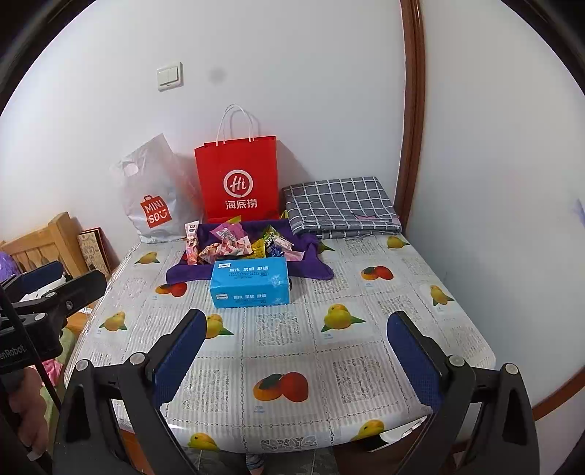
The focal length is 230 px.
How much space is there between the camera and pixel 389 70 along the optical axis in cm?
53.4

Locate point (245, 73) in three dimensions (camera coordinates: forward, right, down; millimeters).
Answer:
(512, -154, -524)

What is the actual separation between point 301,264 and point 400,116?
63.2 centimetres

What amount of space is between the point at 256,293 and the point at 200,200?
42.6 cm

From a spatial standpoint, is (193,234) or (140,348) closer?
(140,348)

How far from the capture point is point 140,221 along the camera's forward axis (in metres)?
0.584

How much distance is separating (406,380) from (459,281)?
431mm

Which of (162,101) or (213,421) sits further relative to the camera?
(162,101)

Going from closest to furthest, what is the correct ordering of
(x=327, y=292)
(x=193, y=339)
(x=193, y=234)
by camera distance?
1. (x=193, y=339)
2. (x=327, y=292)
3. (x=193, y=234)

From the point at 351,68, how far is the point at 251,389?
860 mm

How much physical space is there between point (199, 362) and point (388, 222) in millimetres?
617

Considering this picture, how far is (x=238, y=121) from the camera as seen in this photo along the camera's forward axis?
0.601m

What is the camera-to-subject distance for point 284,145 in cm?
67.1

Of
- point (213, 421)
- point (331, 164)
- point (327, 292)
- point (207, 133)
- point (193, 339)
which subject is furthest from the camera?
point (331, 164)

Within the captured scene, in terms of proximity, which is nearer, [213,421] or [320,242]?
[213,421]

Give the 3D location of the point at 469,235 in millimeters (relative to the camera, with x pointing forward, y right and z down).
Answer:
(500, 488, -38)

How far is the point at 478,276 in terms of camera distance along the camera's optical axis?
0.473 meters

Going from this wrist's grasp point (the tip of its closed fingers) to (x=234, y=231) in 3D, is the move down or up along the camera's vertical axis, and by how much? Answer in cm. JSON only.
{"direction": "up", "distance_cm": 8.1}

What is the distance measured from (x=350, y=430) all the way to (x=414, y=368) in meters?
0.257

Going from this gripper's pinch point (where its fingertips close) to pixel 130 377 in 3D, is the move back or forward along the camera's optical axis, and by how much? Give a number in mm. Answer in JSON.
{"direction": "back", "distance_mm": 78}

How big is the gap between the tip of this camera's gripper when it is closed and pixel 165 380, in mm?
84

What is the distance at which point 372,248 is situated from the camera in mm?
605

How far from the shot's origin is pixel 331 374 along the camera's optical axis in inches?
12.32

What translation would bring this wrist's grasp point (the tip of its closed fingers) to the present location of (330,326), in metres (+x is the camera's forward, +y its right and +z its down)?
(0.264, 0.060, 0.107)

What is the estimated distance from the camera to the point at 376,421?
0.239 metres

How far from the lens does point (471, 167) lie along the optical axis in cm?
45.0

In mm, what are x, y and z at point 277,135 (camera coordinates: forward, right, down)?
(648, -62, -357)
